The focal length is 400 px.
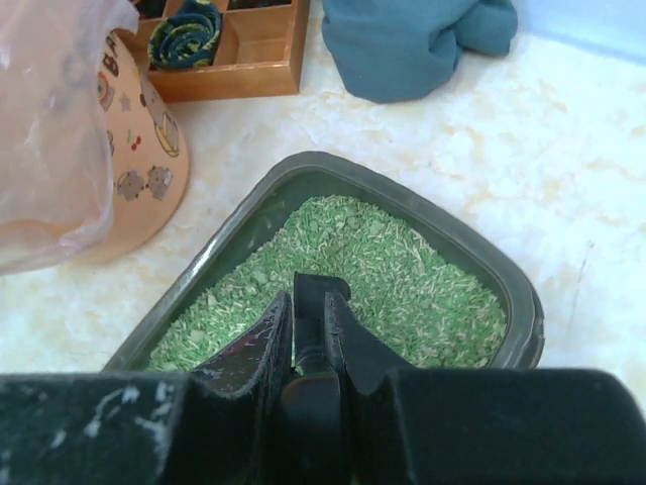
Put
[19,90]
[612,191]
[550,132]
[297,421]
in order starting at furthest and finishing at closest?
[550,132], [612,191], [19,90], [297,421]

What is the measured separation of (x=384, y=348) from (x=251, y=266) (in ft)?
0.973

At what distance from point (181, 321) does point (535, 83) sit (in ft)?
1.433

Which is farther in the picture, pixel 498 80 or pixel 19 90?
pixel 498 80

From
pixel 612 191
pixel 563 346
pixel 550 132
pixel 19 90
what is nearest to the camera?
pixel 19 90

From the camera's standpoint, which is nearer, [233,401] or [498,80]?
[233,401]

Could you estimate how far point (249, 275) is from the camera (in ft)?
1.223

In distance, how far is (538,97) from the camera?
41.8 cm

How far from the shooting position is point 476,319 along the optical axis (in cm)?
32.8

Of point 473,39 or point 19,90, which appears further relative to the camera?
point 473,39

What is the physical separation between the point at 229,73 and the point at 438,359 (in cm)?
37.2

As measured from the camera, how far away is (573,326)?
33.4 cm

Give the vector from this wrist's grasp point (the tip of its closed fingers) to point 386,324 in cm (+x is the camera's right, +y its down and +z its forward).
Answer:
(5.9, 4.9, 19.7)

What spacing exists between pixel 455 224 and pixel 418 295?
0.354 ft

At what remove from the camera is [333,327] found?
0.107 meters

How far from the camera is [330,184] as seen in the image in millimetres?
347

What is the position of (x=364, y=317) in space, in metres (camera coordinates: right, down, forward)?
(0.037, 0.063, 0.345)

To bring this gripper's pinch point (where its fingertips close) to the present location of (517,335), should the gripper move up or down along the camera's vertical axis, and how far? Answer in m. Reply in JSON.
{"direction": "down", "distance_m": 0.034}

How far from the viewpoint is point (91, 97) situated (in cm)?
26.3

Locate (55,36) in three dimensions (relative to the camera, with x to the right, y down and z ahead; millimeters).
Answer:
(-163, -127, 238)

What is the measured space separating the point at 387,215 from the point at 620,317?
8.44 inches

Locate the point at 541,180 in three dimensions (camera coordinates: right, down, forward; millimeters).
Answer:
(215, -64, 385)

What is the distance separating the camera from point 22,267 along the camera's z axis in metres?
0.307

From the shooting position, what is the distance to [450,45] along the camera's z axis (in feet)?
1.321

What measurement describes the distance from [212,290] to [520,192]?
1.011 ft

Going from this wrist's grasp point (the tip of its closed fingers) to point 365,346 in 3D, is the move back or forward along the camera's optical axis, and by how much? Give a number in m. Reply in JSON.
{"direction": "back", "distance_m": 0.055}

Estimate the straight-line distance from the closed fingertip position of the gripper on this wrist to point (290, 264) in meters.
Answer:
0.237
